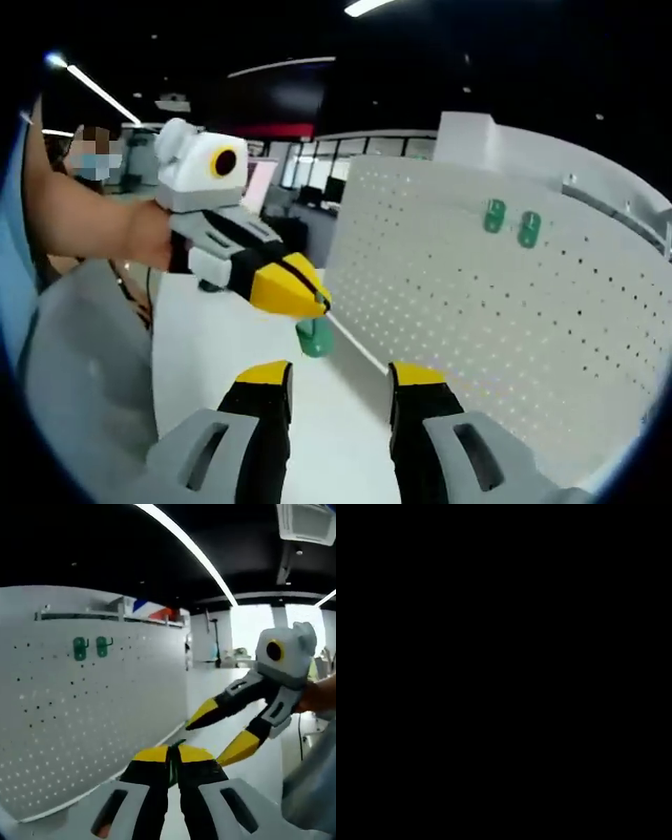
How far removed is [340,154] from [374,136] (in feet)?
3.088

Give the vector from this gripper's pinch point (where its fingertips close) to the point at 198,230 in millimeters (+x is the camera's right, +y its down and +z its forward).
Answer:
(-111, -76, 6)

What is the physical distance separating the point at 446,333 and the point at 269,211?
412.8 centimetres

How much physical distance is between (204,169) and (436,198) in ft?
0.961

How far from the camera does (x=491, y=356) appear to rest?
0.221 meters

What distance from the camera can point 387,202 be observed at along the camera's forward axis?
37.3 centimetres

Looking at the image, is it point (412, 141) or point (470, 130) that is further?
point (412, 141)

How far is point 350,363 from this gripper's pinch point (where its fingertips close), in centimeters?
28.7

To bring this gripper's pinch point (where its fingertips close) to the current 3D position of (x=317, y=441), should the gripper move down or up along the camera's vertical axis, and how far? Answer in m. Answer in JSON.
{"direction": "down", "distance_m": 0.178}

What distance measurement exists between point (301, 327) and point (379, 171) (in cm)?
33.3

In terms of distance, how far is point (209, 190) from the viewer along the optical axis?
148 mm

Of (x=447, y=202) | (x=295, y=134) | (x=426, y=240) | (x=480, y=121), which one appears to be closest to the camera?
(x=447, y=202)

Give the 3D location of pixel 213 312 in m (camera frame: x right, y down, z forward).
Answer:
(-0.267, 0.110, 0.408)

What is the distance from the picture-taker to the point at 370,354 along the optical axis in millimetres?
402

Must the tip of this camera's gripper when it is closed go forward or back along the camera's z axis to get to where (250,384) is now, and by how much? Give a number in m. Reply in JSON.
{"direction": "back", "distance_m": 0.052}

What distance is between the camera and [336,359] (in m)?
0.384

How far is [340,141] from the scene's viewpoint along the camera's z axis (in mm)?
4620

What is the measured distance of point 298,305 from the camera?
134mm

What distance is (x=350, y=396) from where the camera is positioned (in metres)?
0.304

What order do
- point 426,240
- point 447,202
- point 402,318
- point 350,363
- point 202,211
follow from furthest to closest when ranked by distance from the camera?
point 350,363
point 402,318
point 426,240
point 447,202
point 202,211

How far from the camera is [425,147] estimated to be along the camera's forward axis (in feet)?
10.821

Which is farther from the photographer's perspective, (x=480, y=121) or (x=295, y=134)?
(x=480, y=121)

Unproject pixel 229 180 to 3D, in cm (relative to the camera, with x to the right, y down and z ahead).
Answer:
(-9.3, -6.8, 16.2)

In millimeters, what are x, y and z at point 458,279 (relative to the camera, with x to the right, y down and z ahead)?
(161, 27, 271)

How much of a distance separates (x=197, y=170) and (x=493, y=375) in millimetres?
387

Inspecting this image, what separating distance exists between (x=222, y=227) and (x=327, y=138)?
550.5 centimetres

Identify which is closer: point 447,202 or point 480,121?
point 447,202
